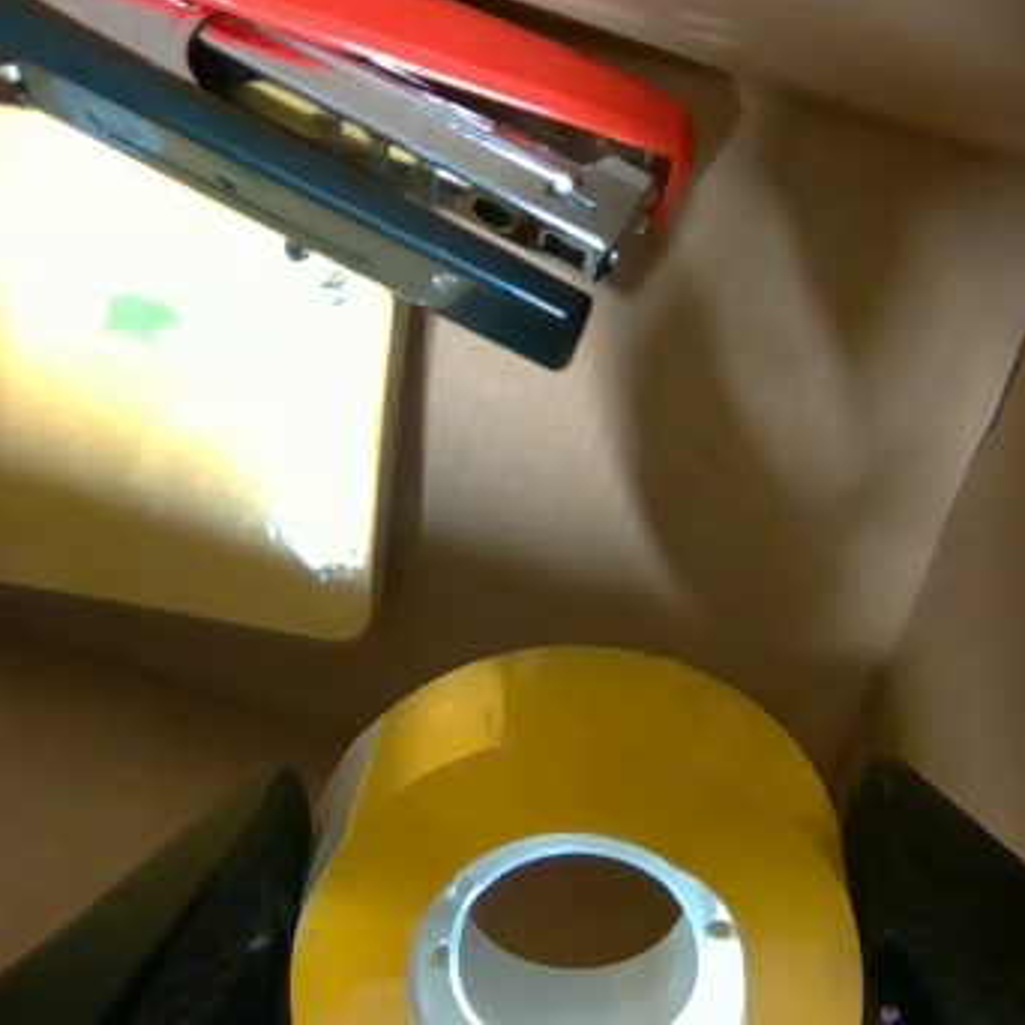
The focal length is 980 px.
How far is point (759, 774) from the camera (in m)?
0.079
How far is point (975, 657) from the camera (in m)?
0.140
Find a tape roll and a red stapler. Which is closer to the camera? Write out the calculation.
Tape roll: at (561, 753), depth ≈ 7.6 cm
Red stapler: at (457, 157), depth ≈ 13.2 cm
Compare the depths: 7.6 < 13.2
Answer: tape roll
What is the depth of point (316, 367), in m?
0.152
